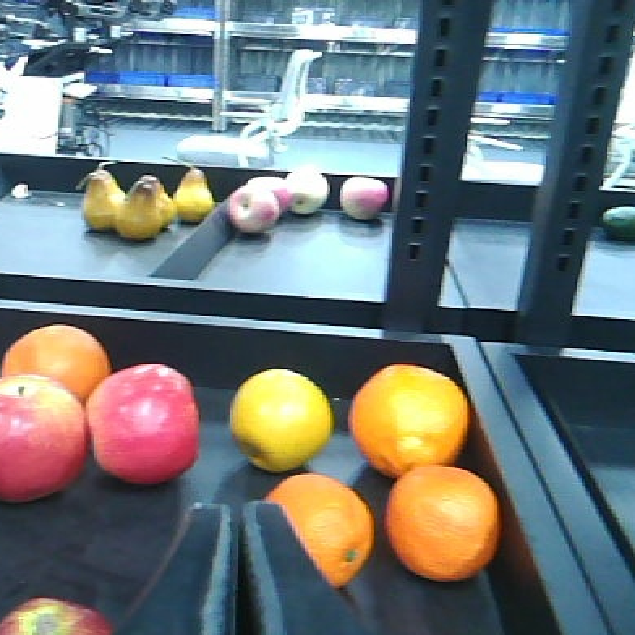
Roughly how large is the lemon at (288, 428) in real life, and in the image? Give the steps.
Physical size: about 8.1 cm
Edge pixels: (243, 383), (314, 454)
Size in pixels = sqrt((314 - 243)^2 + (454 - 383)^2) = 100 px
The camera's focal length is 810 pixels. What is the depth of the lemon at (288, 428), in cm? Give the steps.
Distance from the camera = focal length * physical size / size in pixels = 810 * 8.1 / 100 = 65.6 cm
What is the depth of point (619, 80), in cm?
68.2
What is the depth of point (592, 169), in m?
0.714
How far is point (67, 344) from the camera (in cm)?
69.6
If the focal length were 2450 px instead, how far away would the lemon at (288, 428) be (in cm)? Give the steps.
Distance from the camera = focal length * physical size / size in pixels = 2450 * 8.1 / 100 = 198.4 cm
